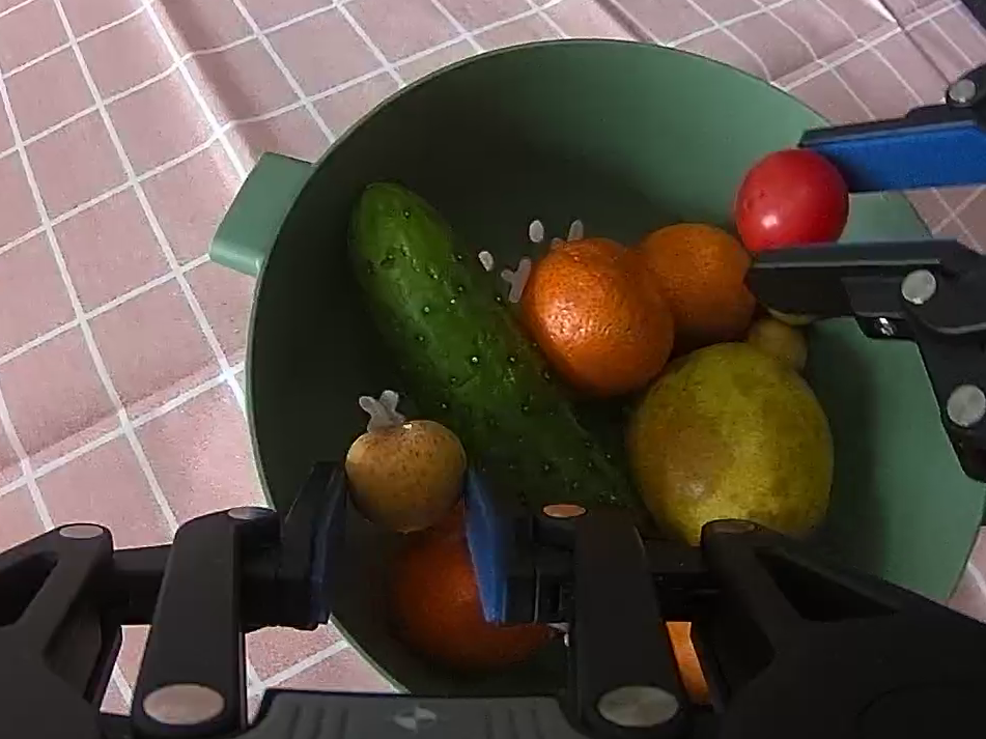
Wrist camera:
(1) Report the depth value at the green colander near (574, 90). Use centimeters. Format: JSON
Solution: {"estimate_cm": 22.1}
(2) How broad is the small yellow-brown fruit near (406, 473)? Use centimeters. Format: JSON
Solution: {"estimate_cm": 2.3}
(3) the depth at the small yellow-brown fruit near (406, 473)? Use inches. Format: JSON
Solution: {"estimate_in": 5.7}
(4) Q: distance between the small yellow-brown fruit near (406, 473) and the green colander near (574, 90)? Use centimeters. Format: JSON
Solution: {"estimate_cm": 13.1}
